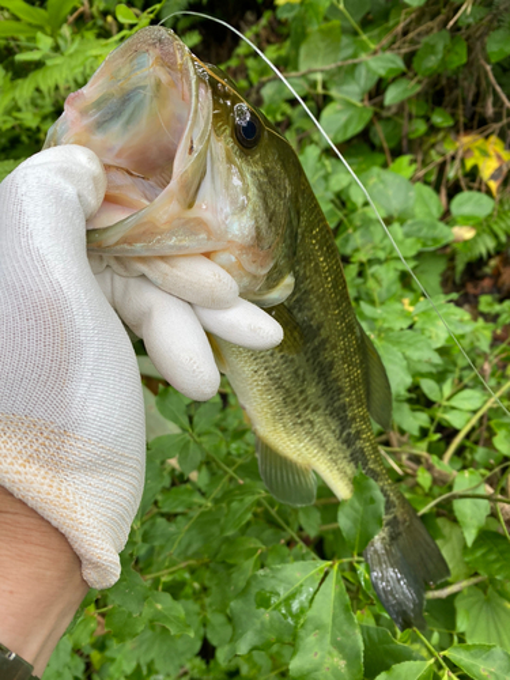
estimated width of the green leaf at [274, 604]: 3.6 cm
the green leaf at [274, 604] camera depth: 30.8 cm
